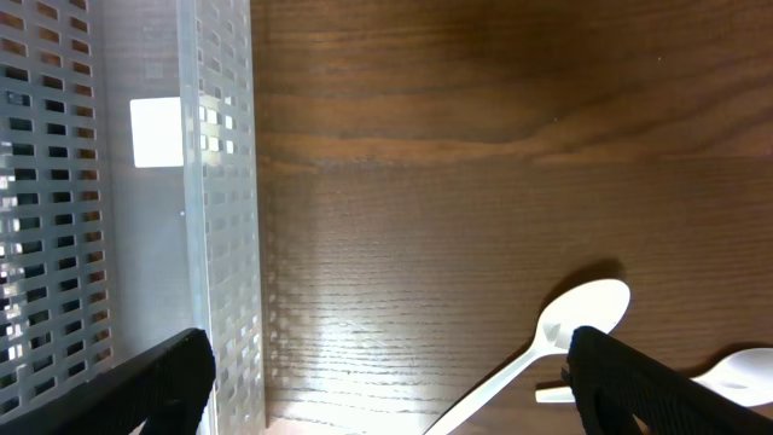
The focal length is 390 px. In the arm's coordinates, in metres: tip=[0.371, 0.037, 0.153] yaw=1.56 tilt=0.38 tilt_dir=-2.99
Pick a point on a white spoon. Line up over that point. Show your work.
White spoon: at (592, 306)
Going straight down, the gripper lands at: (400, 255)
Offset right in the image ≈ 0.119 m
Offset up in the image ≈ -0.029 m
Image right, in the arm's axes = (cos(yaw), sin(yaw)) = (cos(1.56), sin(1.56)) = (0.011, 1.000)
Image up, in the arm's axes = (-sin(yaw), cos(yaw)) = (-1.000, 0.011)
Move = offset right * image right + offset up * image up = 0.119 * (0.011, 1.000) + (-0.029) * (-1.000, 0.011) = (0.030, 0.119) m
Goal = tip + move = (0.371, 0.037) + (0.030, 0.119) = (0.401, 0.156) m
Distance to move = sqrt(0.030^2 + 0.119^2) = 0.123 m
Lined up before the move (within 0.02 m)? 0.123 >= 0.02, so no
